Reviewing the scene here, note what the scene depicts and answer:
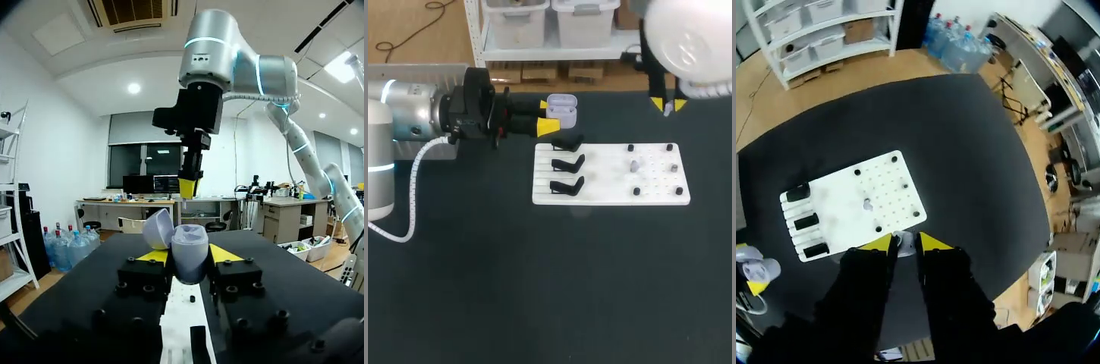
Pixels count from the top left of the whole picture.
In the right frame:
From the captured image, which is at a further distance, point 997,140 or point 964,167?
point 997,140

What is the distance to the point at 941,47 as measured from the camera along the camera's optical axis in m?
1.22

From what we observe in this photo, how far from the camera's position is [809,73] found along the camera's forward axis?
1019 mm

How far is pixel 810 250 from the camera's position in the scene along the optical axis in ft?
0.79

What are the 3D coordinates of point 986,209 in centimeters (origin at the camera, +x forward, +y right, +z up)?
(36.4, 16.8, -6.8)

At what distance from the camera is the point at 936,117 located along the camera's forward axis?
0.38m

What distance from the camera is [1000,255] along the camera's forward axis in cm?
35.4

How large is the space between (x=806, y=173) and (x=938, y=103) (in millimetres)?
368

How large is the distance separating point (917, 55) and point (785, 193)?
181.6cm

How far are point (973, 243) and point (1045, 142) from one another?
2.03m

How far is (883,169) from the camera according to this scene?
0.32m

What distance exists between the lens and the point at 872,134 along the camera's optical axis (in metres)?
0.34

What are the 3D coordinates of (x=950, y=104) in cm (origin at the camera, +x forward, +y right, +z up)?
(39.4, 8.9, 21.0)

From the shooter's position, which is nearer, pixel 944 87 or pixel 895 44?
pixel 944 87

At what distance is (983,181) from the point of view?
1.228ft

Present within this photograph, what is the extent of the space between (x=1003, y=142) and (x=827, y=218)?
49.2 cm

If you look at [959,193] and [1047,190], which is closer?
[959,193]
